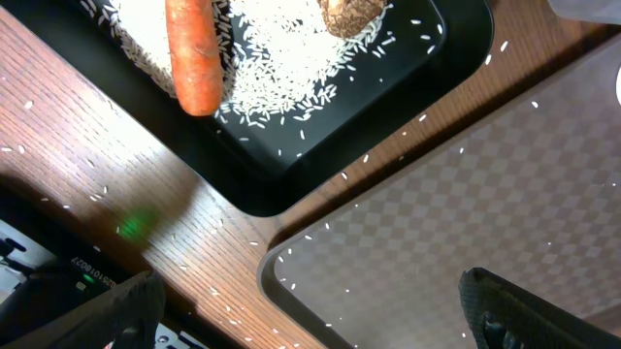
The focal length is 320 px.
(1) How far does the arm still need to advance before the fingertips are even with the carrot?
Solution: approximately 0.117 meters
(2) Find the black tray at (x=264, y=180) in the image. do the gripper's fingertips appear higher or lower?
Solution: lower
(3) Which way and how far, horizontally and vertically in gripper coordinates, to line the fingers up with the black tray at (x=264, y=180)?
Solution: left by 0.037 meters; down by 0.038 meters
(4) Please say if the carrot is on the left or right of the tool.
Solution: left
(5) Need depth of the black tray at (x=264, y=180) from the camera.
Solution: approximately 0.242 meters
